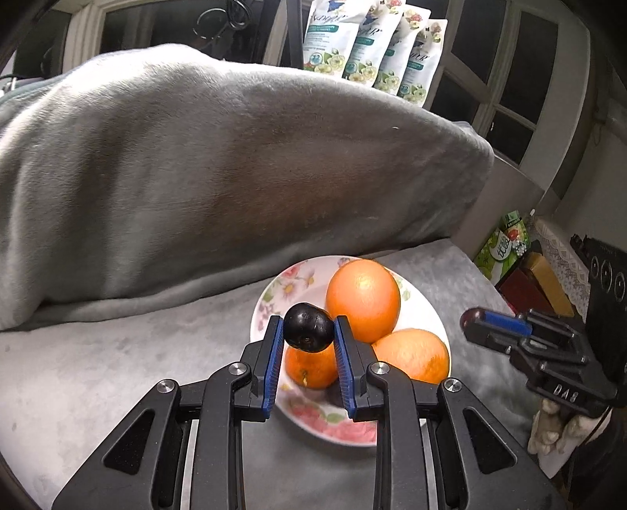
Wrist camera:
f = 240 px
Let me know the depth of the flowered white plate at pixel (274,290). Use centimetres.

20.2 cm

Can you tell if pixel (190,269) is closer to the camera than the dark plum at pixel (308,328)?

nope

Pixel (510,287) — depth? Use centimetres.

56.0 cm

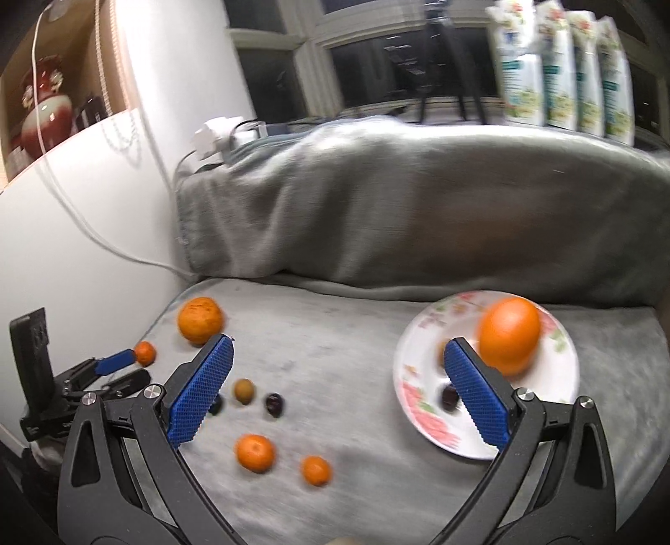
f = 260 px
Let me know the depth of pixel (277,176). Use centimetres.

28.7 cm

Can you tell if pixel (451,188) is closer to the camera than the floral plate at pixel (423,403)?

nope

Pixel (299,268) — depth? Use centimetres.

38.4 cm

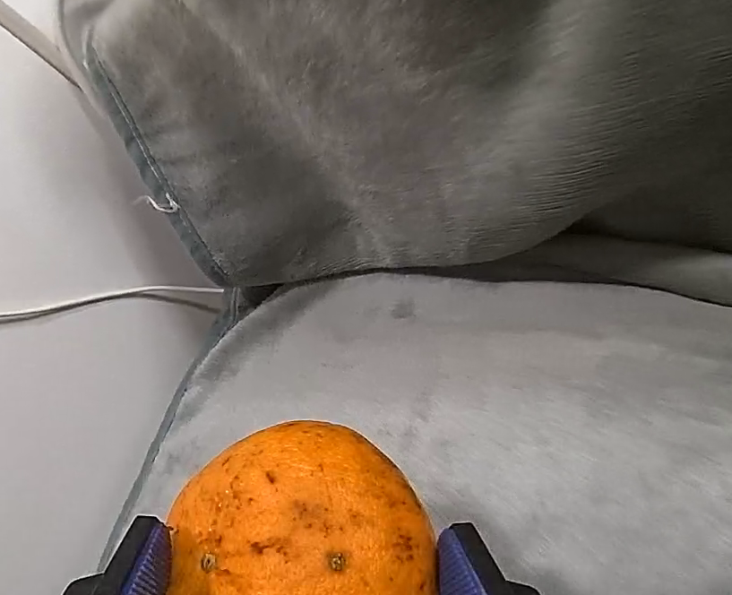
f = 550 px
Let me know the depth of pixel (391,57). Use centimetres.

18.2 cm

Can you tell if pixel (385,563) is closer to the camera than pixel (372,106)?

yep

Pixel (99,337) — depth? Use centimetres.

31.0 cm

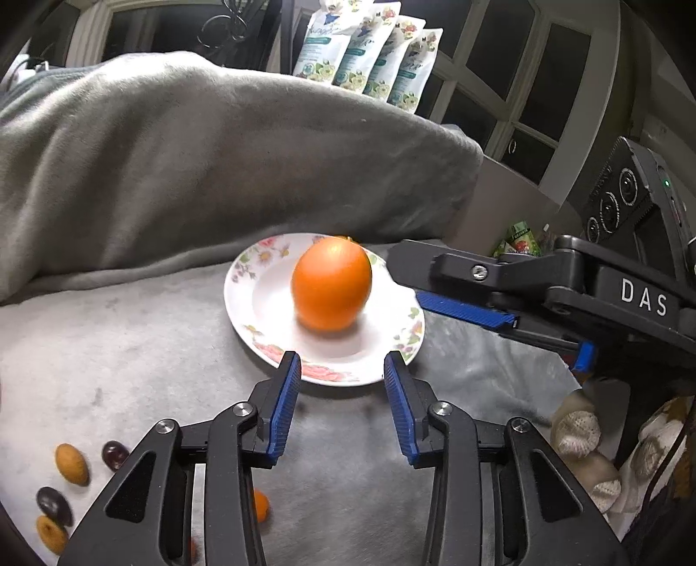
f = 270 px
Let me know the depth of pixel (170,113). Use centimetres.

14.6 cm

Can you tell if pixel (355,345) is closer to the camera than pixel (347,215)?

yep

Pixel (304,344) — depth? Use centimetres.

21.2 cm

